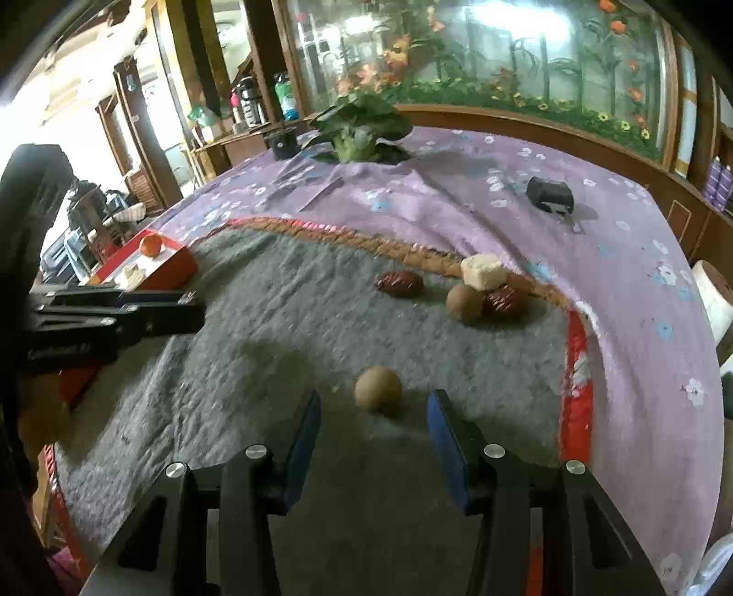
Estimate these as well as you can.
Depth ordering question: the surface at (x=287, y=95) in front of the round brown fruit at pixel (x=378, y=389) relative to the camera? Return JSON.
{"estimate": false}

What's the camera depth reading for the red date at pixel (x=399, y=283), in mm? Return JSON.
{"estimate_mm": 178}

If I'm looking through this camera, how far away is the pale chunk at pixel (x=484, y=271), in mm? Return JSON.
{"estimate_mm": 153}

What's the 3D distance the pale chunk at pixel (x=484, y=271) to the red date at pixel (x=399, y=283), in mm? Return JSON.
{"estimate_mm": 54}

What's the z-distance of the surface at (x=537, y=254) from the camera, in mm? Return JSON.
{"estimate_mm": 202}

